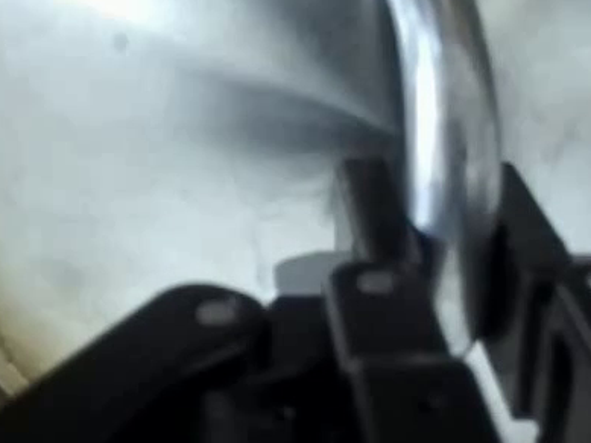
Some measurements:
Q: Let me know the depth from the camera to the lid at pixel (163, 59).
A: 7.2 in or so.
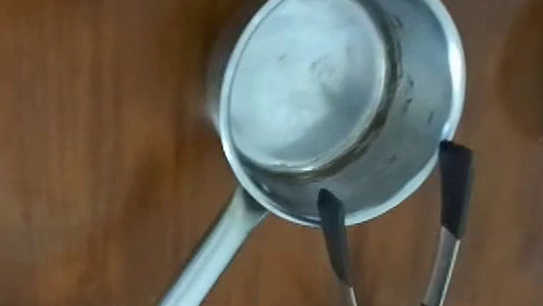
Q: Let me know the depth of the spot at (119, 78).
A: 19.6 in or so.
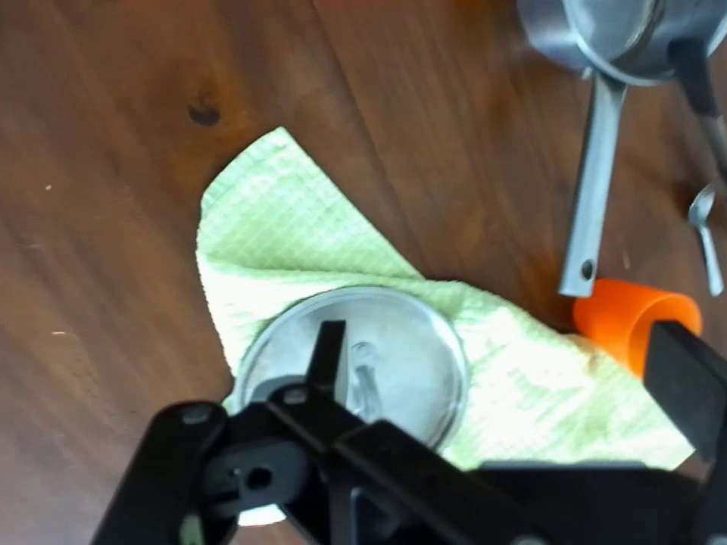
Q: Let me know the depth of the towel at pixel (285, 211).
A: 15.9 in or so.
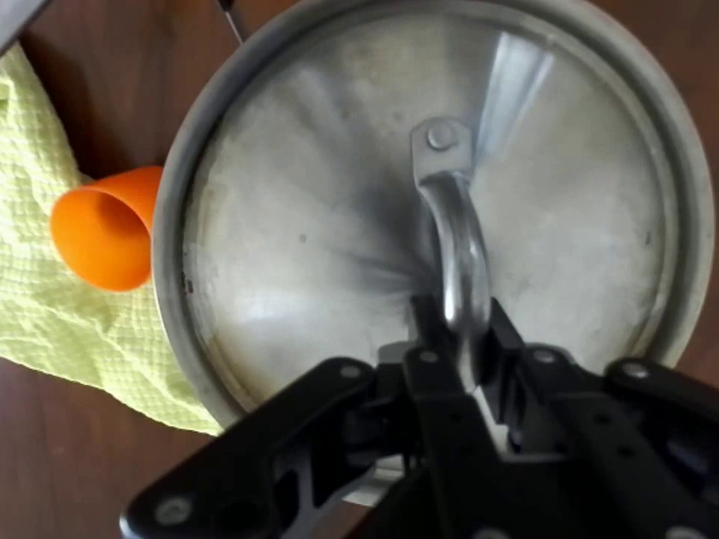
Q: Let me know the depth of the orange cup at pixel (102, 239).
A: 16.0 in or so.
